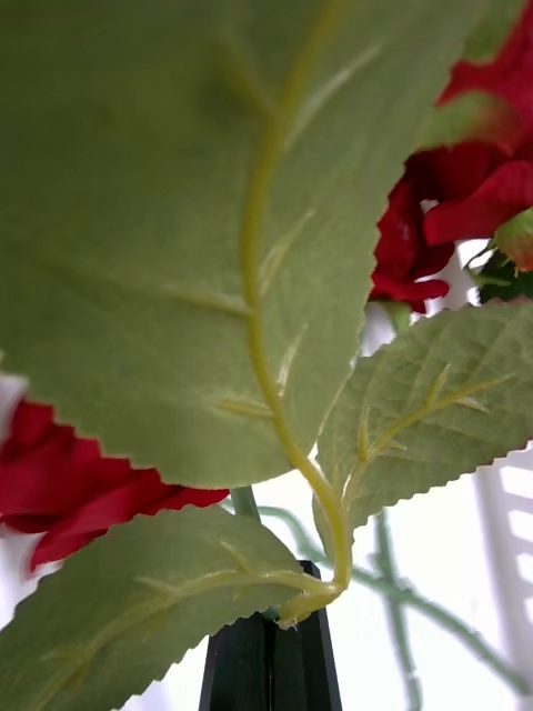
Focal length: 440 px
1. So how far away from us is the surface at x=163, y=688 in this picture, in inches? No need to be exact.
8 inches
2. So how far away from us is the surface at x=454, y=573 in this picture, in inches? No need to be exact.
10 inches
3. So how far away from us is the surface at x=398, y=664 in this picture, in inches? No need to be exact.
9 inches
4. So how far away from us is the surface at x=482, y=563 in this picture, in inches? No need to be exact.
10 inches
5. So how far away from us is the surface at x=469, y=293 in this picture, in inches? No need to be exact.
9 inches
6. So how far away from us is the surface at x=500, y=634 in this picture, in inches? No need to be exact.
10 inches
